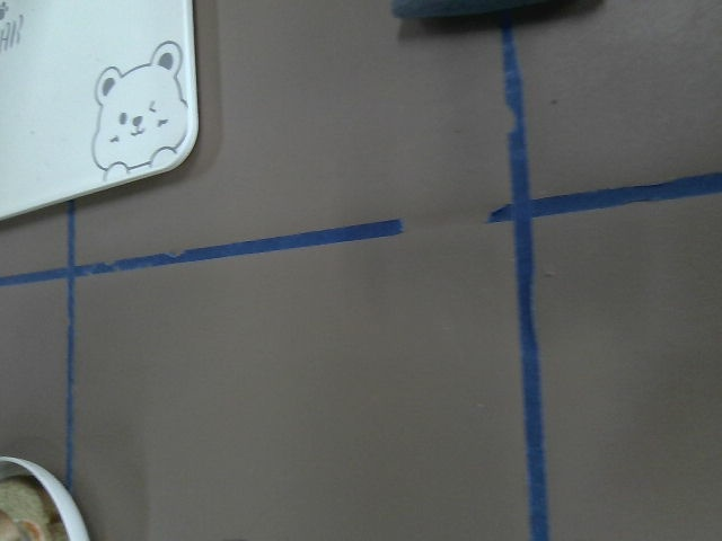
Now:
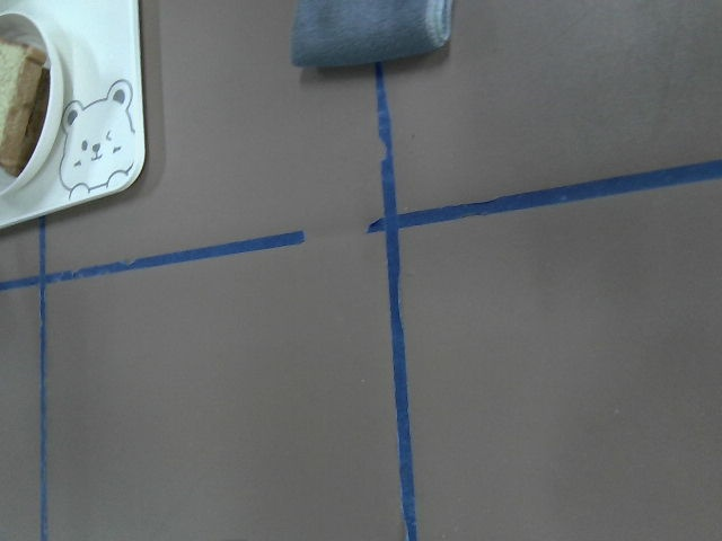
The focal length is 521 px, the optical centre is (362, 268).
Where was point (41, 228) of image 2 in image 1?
[69, 213]
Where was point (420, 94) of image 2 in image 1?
[563, 49]
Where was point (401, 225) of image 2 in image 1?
[535, 214]
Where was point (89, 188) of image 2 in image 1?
[128, 168]
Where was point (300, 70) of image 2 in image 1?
[399, 23]
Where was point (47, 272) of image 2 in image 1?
[77, 263]
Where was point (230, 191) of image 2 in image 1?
[305, 170]
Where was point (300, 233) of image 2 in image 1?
[397, 223]
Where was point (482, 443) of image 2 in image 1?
[650, 493]
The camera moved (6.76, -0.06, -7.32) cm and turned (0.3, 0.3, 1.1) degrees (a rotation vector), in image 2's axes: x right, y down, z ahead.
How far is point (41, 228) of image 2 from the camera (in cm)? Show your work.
In image 1: (69, 213)
Lens distortion: small
Without the rotation = (69, 213) rotated by (-0.3, -0.3, -1.1) degrees = (65, 221)
Disparity in x = 65 − 41 = 24 px
Pixels from centre = 65 − 362 = -297 px
Depth = (focal length × move right − pixels from centre × move ahead) / disparity = (521 × 6.76 − (-297) × (-7.32)) / 24 = (3521.96 − 2174.04) / 24 = 1347.92 / 24 = 56.2 cm
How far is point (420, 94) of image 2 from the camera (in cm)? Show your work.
In image 1: (563, 49)
Lens distortion: small
Without the rotation = (563, 49) rotated by (-0.3, -0.3, -1.1) degrees = (555, 49)
Disparity in x = 555 − 420 = 135 px
Pixels from centre = 555 − 362 = 193 px
Depth = (focal length × move right − pixels from centre × move ahead) / disparity = (521 × 6.76 − 193 × (-7.32)) / 135 = (3521.96 − (-1412.76)) / 135 = 4934.72 / 135 = 36.6 cm
